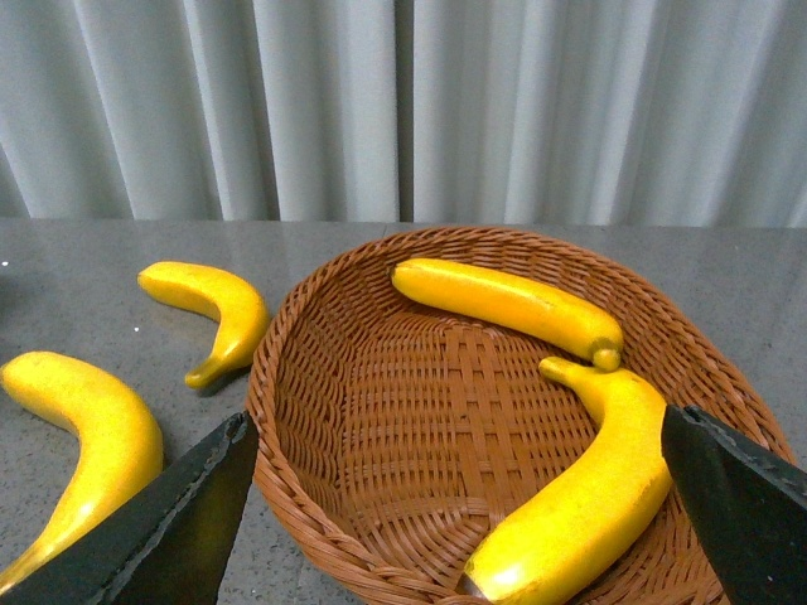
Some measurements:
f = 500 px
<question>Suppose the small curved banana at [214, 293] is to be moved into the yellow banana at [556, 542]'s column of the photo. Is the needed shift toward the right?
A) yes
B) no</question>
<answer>A) yes</answer>
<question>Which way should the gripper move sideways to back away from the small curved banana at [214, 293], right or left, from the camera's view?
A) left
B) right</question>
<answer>B) right</answer>
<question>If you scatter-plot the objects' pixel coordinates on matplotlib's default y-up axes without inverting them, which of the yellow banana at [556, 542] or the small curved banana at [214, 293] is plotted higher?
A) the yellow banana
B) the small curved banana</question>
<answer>A) the yellow banana</answer>
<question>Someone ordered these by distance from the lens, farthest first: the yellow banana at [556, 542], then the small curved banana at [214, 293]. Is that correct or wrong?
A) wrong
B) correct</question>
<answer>A) wrong</answer>
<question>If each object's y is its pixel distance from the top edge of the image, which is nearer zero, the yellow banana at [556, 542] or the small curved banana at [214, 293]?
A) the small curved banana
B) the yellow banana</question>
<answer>A) the small curved banana</answer>
